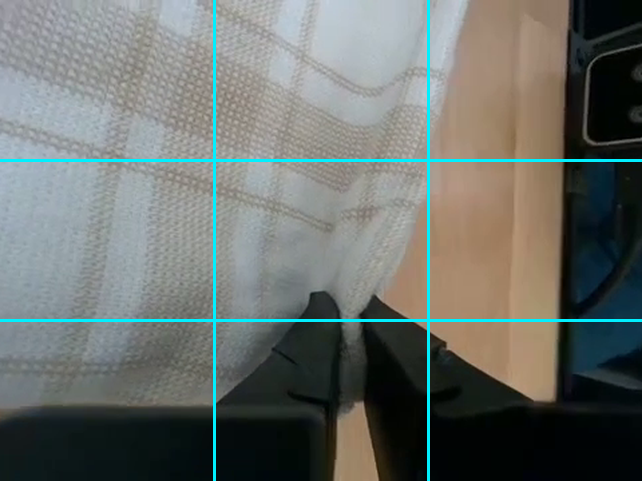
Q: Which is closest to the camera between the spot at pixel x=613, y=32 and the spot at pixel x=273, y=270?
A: the spot at pixel x=273, y=270
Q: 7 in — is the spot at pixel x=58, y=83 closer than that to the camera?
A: yes
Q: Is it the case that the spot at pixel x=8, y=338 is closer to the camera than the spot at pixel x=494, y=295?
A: yes
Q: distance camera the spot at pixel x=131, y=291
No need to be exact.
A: approximately 4 in
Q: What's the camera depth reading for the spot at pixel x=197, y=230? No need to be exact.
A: approximately 4 in
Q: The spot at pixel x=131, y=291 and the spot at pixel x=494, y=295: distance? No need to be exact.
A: approximately 6 in
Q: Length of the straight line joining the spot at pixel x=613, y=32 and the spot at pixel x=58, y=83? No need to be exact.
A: approximately 10 in
